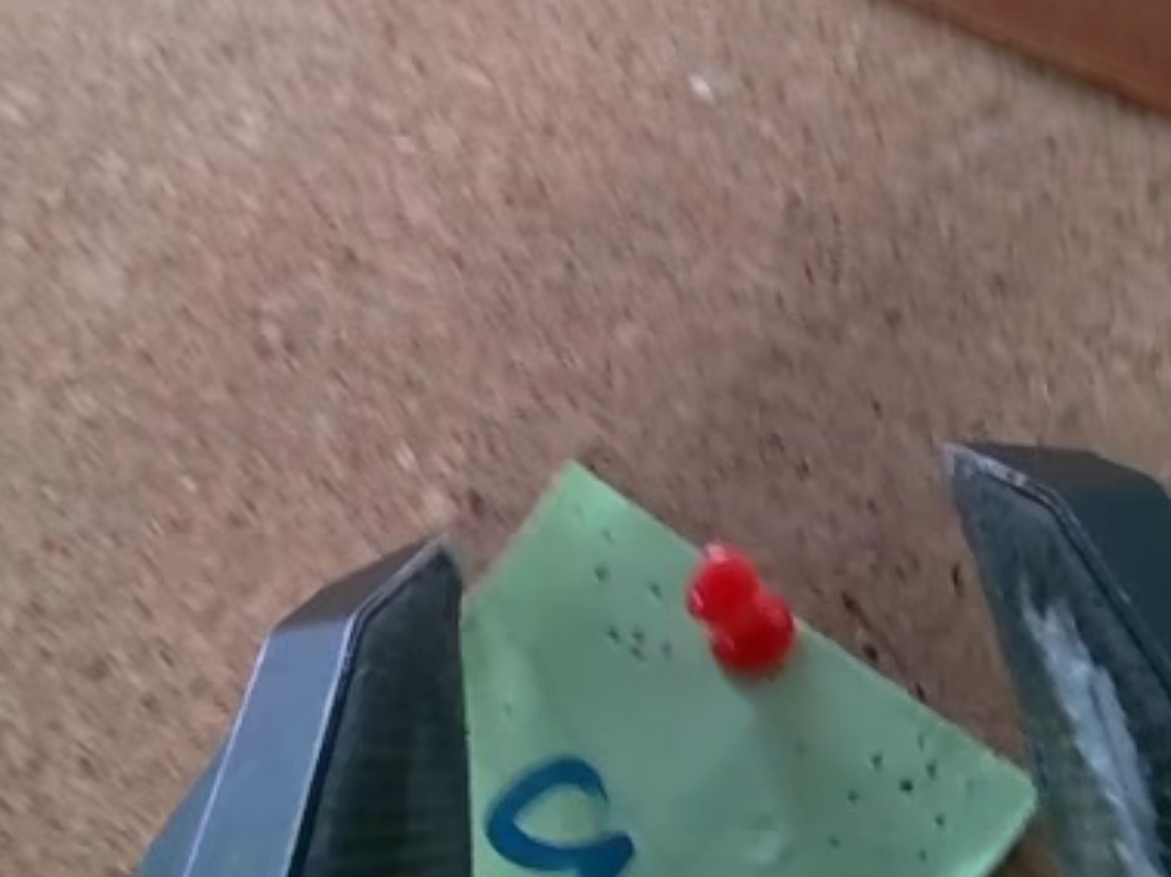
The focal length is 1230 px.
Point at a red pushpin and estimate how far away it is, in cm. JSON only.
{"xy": [738, 612], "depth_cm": 11.4}
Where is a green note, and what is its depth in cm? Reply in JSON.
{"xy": [732, 825], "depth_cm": 11.5}
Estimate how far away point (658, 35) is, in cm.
15.6
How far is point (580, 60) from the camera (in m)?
0.156
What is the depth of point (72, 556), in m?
0.135
